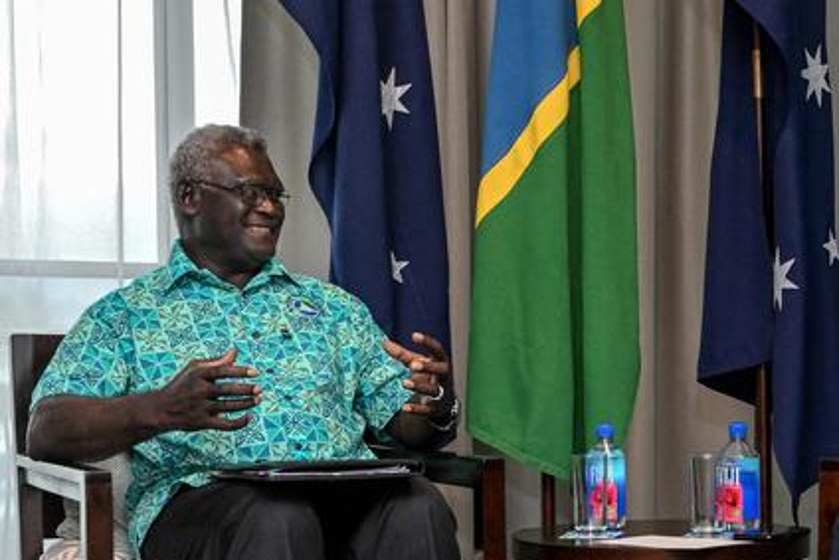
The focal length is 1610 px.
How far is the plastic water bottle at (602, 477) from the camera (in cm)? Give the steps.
Edge pixels: (605, 422), (605, 532)
Real size: about 20.0 cm
Apparent size = 532 - 422 = 110 px
Depth = focal length * real size / apparent size = 1610 * 20.0 / 110 = 292.7 cm
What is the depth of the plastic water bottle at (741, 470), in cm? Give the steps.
Edge pixels: (738, 420), (737, 534)
Real size: about 20.6 cm
Apparent size = sqrt((738 - 737)^2 + (534 - 420)^2) = 114 px
Depth = focal length * real size / apparent size = 1610 * 20.6 / 114 = 290.9 cm
